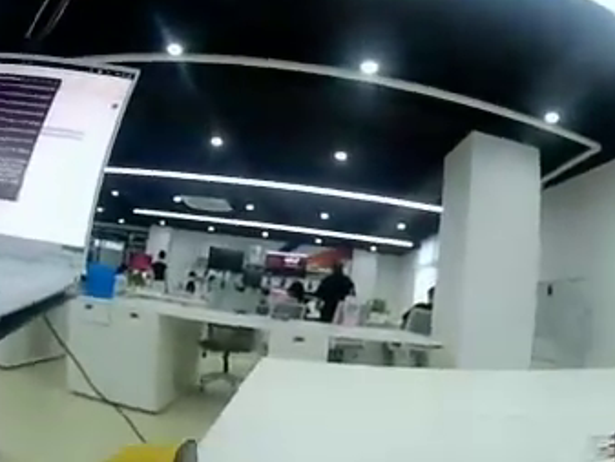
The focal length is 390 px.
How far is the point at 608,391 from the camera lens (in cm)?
72.3

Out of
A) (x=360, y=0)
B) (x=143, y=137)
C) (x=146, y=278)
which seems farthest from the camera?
(x=146, y=278)

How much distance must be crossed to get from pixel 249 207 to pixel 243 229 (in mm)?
350

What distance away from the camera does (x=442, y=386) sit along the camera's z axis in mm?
878

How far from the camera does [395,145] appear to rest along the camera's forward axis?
3940mm

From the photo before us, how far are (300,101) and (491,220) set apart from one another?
201.8 cm

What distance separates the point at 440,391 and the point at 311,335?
171.5 cm

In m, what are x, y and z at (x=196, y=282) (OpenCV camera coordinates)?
(-1.664, 0.711, 5.524)

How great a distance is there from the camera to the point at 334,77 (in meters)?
3.06

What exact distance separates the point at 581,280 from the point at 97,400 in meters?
4.14

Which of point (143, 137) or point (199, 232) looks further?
point (199, 232)

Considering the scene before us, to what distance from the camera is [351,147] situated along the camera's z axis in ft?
13.58

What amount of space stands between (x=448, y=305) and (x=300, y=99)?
2275 mm

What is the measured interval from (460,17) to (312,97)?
1.61 meters

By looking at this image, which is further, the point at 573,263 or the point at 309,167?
the point at 309,167

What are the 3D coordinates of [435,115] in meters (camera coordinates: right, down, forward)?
(1.112, -1.062, 3.266)

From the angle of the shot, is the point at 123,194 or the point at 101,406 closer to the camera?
the point at 101,406

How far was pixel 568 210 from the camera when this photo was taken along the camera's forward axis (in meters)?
3.25

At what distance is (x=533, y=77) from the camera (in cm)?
232.8

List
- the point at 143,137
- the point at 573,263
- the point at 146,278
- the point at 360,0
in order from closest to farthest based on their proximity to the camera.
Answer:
the point at 360,0 → the point at 573,263 → the point at 143,137 → the point at 146,278

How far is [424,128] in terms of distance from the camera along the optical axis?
350.5 centimetres

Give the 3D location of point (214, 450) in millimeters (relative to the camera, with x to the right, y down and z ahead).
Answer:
(-124, 250, 397)

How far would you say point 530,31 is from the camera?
194.5cm
